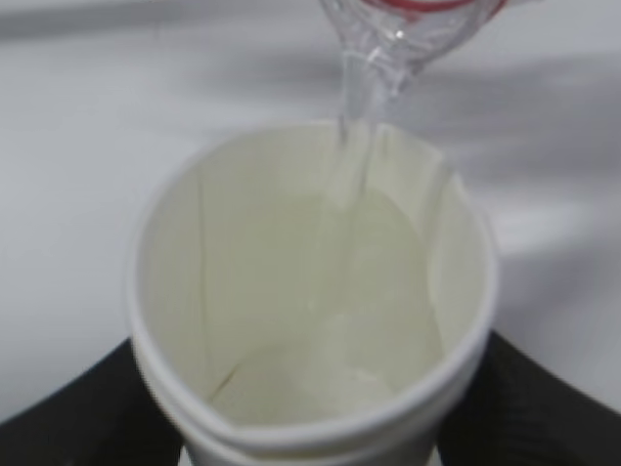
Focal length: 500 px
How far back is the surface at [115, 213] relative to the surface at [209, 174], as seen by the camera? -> 15.1 cm
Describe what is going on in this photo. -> A clear liquid is being poured from a transparent container with a red band into a pale, off-white cup. The cup is seen from above at an angle, with dark gripper fingers visible on either side of it. The background is pale and blurry.
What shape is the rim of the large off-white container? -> Round
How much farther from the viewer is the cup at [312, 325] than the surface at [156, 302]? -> 6.0 cm
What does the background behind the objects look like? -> It is a blurry, plain whitish-grey surface with soft shadows.
